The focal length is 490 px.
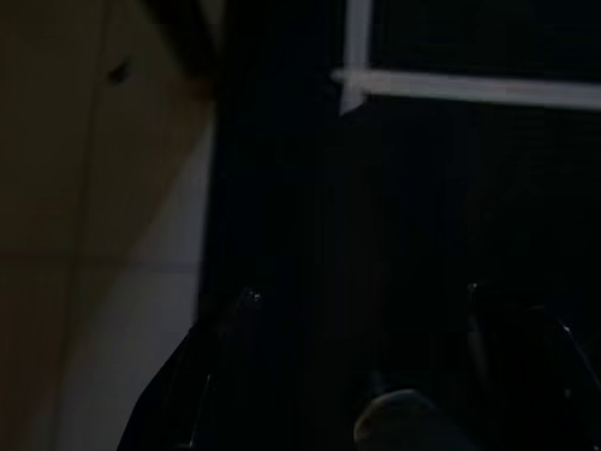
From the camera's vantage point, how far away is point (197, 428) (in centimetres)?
6.9

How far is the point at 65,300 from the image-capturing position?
657 mm

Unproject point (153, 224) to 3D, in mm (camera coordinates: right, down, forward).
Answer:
(-195, -3, 657)

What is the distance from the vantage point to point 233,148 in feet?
2.211

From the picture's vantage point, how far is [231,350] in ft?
0.287

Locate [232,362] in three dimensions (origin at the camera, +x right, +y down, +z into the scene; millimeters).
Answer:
(-12, 24, 86)

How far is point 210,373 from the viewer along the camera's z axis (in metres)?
0.078

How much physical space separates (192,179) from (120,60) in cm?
22.8

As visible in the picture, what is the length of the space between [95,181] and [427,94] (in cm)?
48.3

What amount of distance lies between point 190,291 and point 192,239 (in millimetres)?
68

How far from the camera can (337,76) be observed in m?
0.689

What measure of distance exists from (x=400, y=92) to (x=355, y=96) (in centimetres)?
6.5

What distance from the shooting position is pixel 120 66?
2.384 feet

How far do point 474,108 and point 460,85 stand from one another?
0.039 meters

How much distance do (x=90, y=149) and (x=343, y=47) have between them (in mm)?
391

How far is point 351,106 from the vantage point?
67.8 centimetres

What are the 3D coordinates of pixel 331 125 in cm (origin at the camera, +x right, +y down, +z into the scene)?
(4.4, -13.9, 67.0)

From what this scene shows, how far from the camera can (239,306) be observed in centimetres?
9.6
